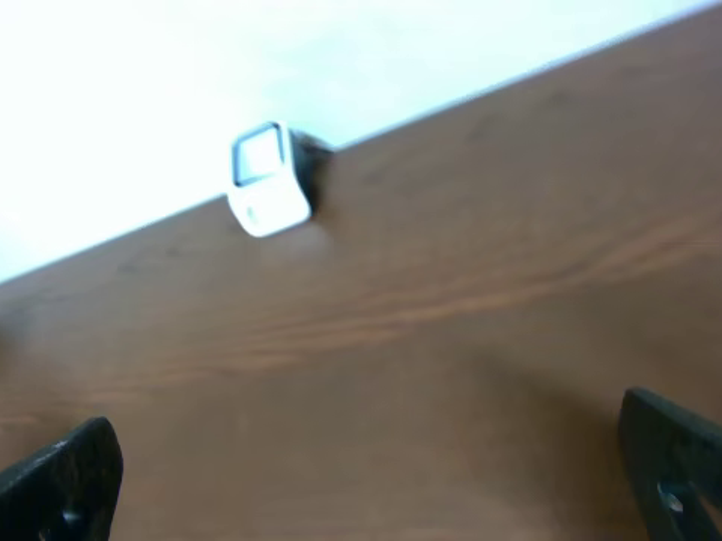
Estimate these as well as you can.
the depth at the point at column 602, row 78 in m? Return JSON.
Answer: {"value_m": 0.527}
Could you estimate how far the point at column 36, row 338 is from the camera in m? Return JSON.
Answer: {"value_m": 0.665}
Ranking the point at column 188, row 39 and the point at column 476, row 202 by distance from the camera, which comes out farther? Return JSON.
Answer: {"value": "point at column 188, row 39"}
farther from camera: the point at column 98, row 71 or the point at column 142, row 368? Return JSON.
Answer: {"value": "point at column 98, row 71"}
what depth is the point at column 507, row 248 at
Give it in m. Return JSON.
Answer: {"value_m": 0.420}
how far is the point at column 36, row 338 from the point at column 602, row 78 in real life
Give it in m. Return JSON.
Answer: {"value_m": 0.785}
